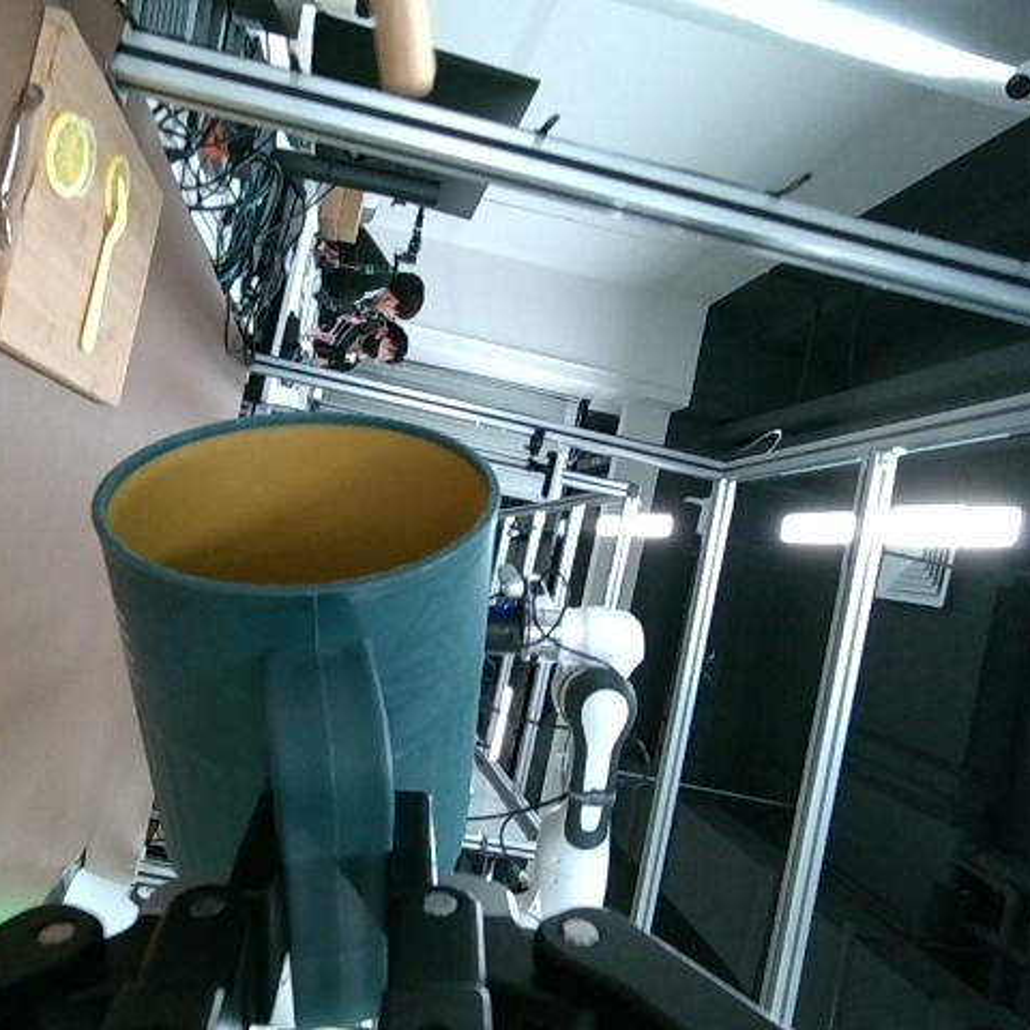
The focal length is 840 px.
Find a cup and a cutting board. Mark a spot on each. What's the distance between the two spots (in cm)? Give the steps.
Cup: pixel (299, 558), depth ≈ 20.7 cm
Cutting board: pixel (37, 280), depth ≈ 62.6 cm
Gap across the image ≈ 31.4 cm
Depth gap = 62.6 - 20.7 = 41.9 cm
Straight-line distance = √(gap across the image² + depth gap²) = √(31.4² + 41.9²) = 52.4 cm
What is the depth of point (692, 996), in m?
0.096
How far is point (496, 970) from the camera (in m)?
0.109
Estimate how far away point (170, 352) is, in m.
1.151
